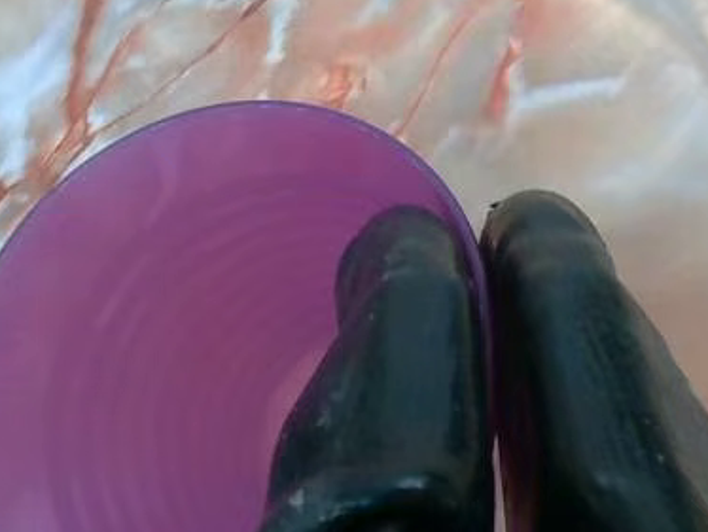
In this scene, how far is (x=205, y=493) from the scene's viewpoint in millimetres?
130

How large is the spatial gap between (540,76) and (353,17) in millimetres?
80

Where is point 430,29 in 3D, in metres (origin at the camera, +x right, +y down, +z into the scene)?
(0.024, -0.074, 0.241)

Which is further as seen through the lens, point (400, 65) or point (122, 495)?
point (400, 65)

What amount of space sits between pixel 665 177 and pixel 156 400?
0.410ft

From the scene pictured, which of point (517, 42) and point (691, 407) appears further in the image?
point (517, 42)

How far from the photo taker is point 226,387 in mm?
139

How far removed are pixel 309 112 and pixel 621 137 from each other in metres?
0.11

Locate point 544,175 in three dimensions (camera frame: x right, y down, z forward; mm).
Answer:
(49, -23, 194)

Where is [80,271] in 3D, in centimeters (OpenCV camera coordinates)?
(-4.2, 0.1, 12.4)

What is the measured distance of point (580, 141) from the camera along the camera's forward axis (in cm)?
19.4

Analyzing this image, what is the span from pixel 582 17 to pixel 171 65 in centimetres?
15.8

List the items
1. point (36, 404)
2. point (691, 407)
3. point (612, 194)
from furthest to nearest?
point (612, 194)
point (36, 404)
point (691, 407)

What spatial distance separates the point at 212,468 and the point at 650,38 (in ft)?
0.51

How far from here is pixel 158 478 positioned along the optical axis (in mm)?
127

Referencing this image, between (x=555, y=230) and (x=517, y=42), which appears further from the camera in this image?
(x=517, y=42)

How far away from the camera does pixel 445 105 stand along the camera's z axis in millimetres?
222

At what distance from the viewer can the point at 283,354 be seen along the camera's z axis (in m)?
0.14

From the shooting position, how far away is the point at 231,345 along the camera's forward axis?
0.453 ft

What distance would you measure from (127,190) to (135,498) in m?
0.05

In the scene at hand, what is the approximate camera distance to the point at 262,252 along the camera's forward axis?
0.13 meters

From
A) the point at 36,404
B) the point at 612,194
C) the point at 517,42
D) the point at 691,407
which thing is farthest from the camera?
the point at 517,42

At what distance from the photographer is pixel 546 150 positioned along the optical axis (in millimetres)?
197
